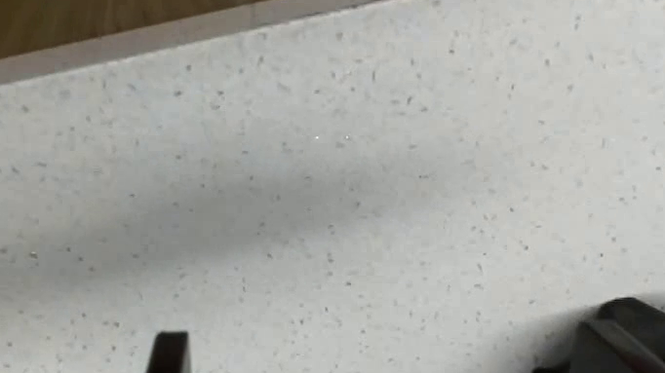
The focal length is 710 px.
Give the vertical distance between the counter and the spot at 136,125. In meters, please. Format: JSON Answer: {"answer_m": 0.000}
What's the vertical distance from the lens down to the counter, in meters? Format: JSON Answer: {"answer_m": 0.270}
